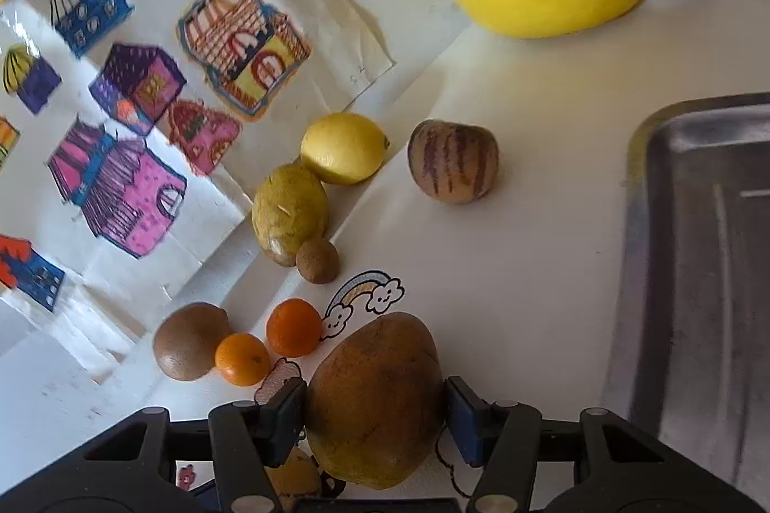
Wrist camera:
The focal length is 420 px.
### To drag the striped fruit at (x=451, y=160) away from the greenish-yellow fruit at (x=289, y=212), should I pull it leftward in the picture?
no

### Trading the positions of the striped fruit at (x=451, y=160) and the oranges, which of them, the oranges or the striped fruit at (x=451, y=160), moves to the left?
the striped fruit

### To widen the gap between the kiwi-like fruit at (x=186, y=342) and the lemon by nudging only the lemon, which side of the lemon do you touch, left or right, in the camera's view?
left

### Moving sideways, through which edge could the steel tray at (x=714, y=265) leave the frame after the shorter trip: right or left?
right

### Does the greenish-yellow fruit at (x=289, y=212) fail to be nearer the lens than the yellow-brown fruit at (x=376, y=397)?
yes

